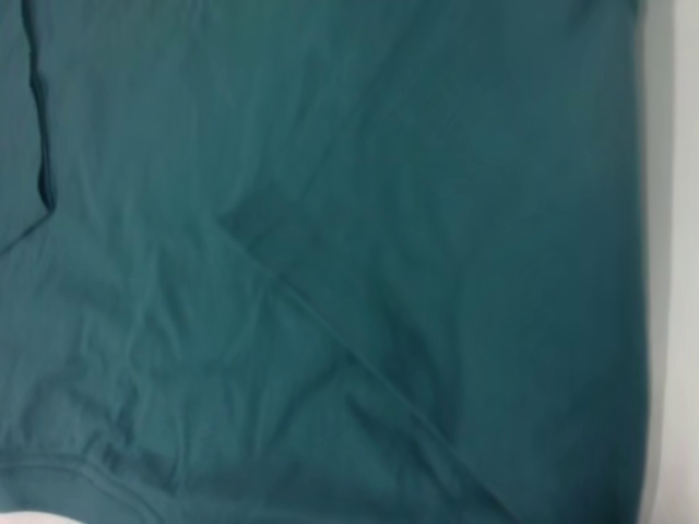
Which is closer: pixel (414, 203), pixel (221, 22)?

Pixel (414, 203).

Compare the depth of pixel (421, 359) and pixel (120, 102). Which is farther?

Pixel (120, 102).

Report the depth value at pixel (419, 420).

22.6 cm.

